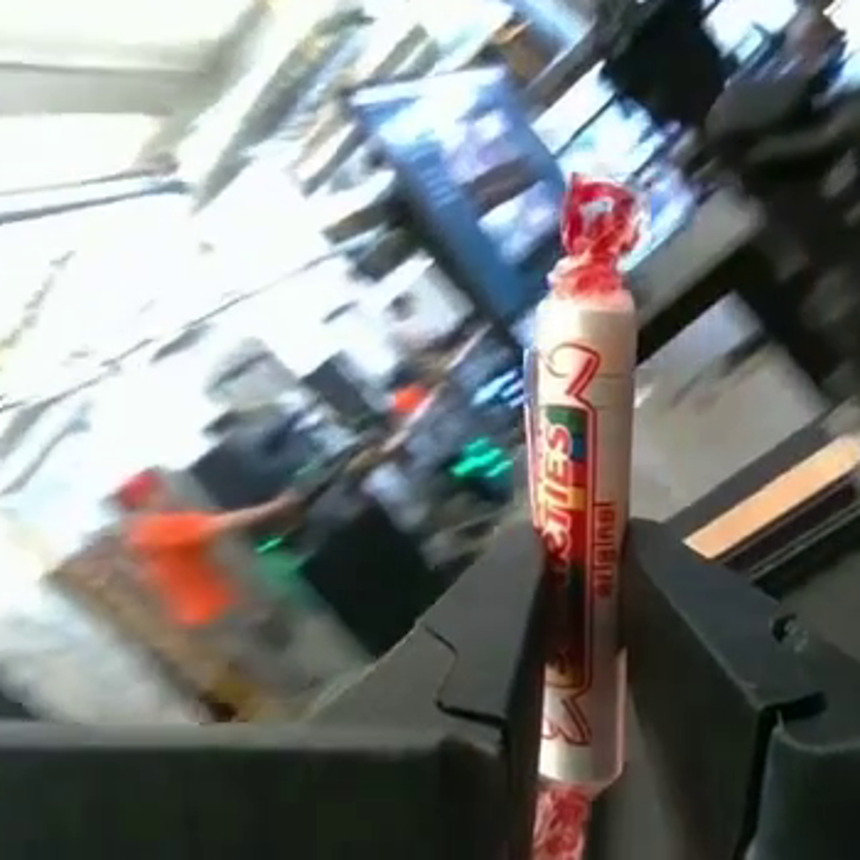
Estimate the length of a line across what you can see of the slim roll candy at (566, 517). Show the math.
Actual span ≈ 1.2 cm
Opposite edges: (531, 516), (626, 519)
Span in the image = √((626 − 531)² + (519 − 516)²) = 95 px
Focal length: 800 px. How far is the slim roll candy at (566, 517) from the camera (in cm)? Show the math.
Distance from the camera = focal length × actual span / span in the image = 800 × 1.2 / 95 = 10.1 cm
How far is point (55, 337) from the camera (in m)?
4.502
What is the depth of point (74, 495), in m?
4.494
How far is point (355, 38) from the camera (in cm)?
473.4
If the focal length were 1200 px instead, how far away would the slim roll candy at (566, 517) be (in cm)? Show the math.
Distance from the camera = focal length × actual span / span in the image = 1200 × 1.2 / 95 = 15.2 cm
